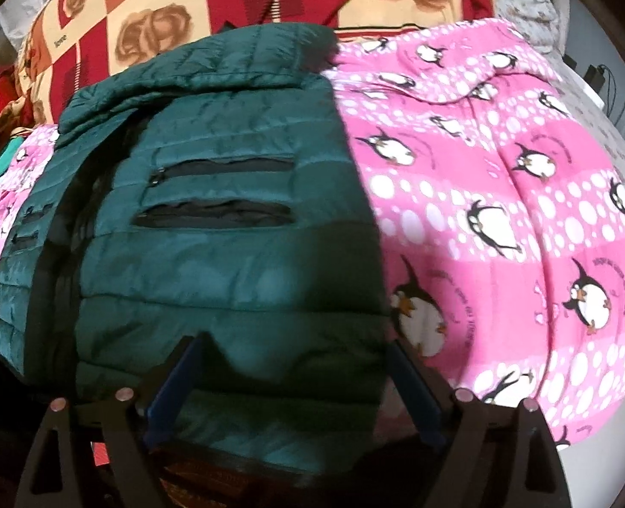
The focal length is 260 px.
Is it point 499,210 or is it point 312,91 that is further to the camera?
point 312,91

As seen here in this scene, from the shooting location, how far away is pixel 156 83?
21.9 centimetres

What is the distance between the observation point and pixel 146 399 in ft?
0.192

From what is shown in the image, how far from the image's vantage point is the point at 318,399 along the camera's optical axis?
104 millimetres

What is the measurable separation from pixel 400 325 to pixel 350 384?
0.054 m

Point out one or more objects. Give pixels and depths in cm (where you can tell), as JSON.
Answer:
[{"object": "green puffer jacket", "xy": [227, 250], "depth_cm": 12.8}, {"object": "penguin blanket", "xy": [496, 215], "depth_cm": 18.0}, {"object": "pink blanket", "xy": [517, 232]}]

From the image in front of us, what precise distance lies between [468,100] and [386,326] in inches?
13.08

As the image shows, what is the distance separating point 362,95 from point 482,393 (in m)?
0.322

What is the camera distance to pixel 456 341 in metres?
0.138

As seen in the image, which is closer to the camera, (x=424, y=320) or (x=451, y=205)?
(x=424, y=320)

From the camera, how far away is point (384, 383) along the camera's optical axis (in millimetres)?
108

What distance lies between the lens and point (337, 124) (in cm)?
17.9

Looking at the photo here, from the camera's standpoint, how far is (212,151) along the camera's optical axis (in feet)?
0.577

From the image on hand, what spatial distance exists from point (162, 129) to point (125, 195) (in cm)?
8.5

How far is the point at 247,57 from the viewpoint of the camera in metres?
0.238

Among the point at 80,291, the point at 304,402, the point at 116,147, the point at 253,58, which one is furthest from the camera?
the point at 253,58

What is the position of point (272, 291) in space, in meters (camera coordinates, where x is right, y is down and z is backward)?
(-0.019, 0.018, -0.120)

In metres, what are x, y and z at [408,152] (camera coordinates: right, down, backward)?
(0.085, -0.089, -0.206)
